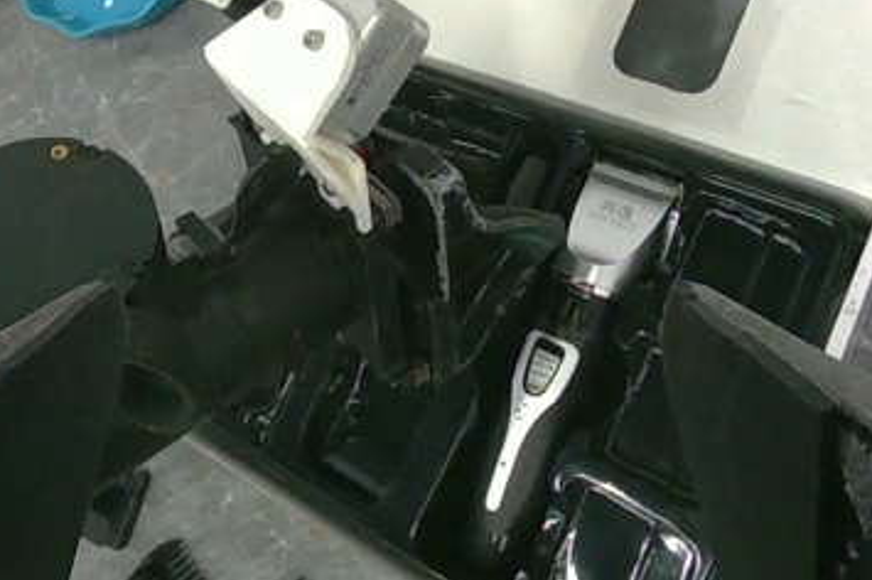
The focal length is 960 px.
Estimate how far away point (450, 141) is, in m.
0.48
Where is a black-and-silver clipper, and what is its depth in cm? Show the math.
Pixel: (622, 215)
Edge pixels: (476, 561), (641, 175)
Size in the image = √((641 - 476)² + (561 - 175)²) = 420 px
Actual size ≈ 17.3 cm
Depth = focal length · actual size / size in the image = 960 · 17.3 / 420 = 39.5 cm
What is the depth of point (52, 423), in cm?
11.9
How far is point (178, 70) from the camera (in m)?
0.59
